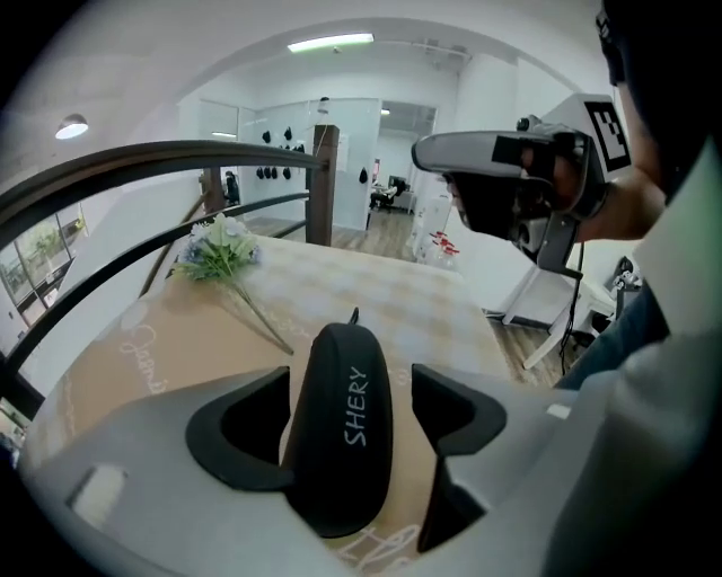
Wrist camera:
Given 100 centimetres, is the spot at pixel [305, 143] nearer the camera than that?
No.
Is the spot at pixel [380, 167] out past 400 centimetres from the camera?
Yes.
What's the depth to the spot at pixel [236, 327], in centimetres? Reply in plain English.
The spot at pixel [236, 327] is at a depth of 18.8 centimetres.
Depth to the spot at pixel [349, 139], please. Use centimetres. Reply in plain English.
The range from the camera to the spot at pixel [349, 139] is 237.3 centimetres.
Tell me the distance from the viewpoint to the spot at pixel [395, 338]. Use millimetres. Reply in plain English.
Looking through the camera, the spot at pixel [395, 338] is about 205 millimetres away.
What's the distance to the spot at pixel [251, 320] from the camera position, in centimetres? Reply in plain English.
The distance from the camera to the spot at pixel [251, 320] is 20.1 centimetres.
